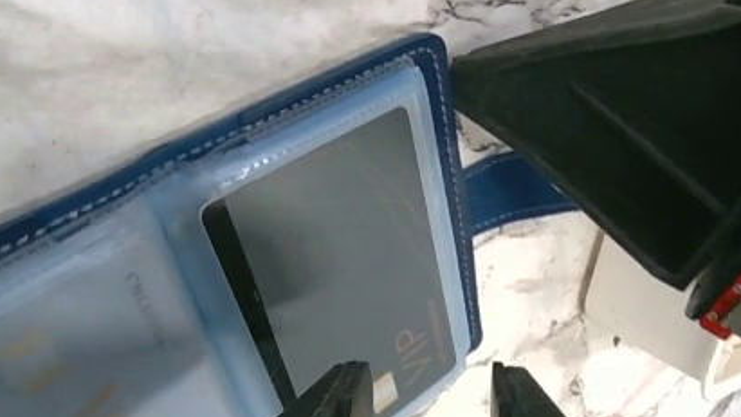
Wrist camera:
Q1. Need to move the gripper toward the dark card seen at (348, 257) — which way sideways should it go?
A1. Left.

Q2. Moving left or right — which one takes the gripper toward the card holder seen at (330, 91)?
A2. Left.

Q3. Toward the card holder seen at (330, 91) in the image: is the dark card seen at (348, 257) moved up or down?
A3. Up.

